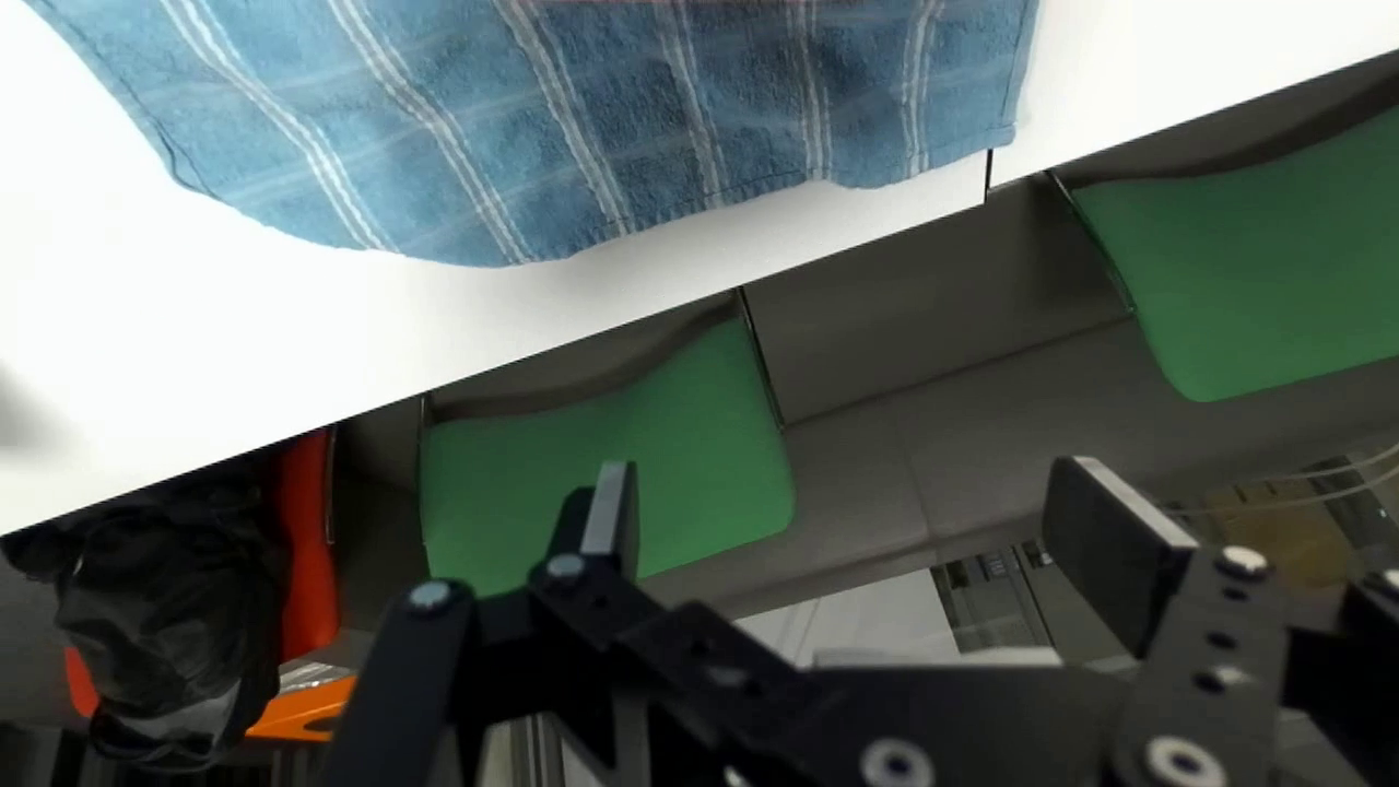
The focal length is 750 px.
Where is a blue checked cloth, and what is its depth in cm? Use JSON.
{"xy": [468, 132], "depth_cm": 35.6}
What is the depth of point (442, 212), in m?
0.374
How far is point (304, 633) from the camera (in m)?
0.865
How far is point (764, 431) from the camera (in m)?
0.860
